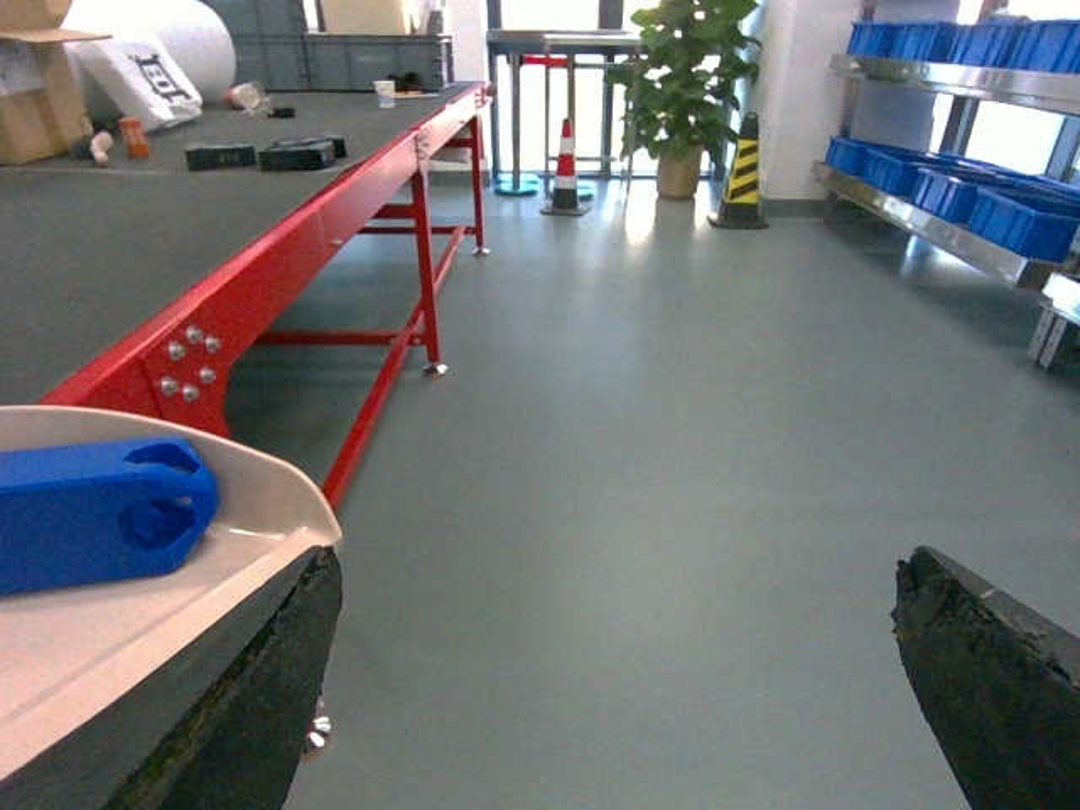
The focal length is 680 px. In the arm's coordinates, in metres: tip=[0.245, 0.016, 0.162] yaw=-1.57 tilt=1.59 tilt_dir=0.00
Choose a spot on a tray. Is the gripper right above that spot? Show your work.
Tray: pixel (118, 633)
Going straight down, the gripper lands: below the image
Error right in the image ≈ -0.167 m
Error up in the image ≈ 0.091 m
Image right, in the arm's axes = (cos(yaw), sin(yaw)) = (cos(-1.57), sin(-1.57)) = (0.001, -1.000)
Image up, in the arm's axes = (-sin(yaw), cos(yaw)) = (1.000, 0.001)
Move = error right × image right + error up × image up = -0.167 × (0.001, -1.000) + 0.091 × (1.000, 0.001) = (0.091, 0.167) m
New position = tip + move = (0.245, 0.016) + (0.091, 0.167) = (0.336, 0.183) m
Length of the move = √(0.091² + 0.167²) = 0.190 m
Lined up (within 0.02 m)? 0.190 ≥ 0.02, so no
